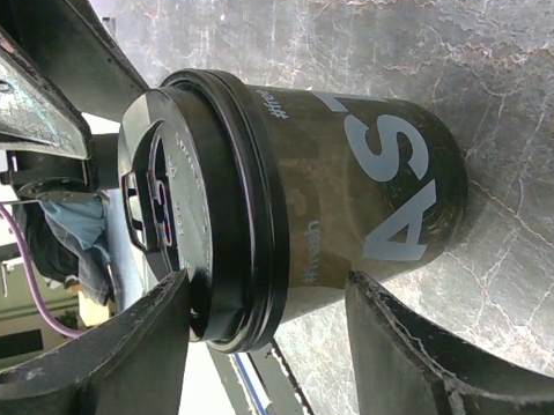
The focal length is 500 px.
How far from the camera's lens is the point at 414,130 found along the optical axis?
174 millimetres

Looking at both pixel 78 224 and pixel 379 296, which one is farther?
pixel 78 224

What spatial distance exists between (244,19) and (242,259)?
0.789 feet

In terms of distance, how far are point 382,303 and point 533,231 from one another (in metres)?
0.076

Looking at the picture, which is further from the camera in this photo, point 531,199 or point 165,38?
point 165,38

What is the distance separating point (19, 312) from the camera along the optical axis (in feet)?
16.526

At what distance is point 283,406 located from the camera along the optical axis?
34.2 cm

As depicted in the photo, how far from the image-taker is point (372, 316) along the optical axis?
109 mm

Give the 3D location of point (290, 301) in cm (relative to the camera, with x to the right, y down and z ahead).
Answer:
(0.4, 2.7, 14.1)

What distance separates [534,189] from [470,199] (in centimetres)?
2.7

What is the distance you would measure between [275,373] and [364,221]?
8.95 inches

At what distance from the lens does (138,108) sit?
0.532 ft

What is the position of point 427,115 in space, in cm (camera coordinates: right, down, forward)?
(5.6, -3.4, 18.7)

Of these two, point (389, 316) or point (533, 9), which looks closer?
point (389, 316)

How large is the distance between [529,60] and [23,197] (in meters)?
0.480

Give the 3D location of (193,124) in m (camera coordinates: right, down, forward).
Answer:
(-0.022, -0.022, 0.133)

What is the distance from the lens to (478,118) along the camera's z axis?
0.174 metres

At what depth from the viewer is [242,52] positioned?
0.337 meters

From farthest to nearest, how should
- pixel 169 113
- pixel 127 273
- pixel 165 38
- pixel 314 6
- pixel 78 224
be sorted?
1. pixel 78 224
2. pixel 127 273
3. pixel 165 38
4. pixel 314 6
5. pixel 169 113

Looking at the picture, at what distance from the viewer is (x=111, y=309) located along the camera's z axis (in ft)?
3.089

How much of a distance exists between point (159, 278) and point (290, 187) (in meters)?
0.065

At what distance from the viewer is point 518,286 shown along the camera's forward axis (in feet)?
0.546

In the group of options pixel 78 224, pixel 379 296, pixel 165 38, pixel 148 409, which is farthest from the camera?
pixel 78 224
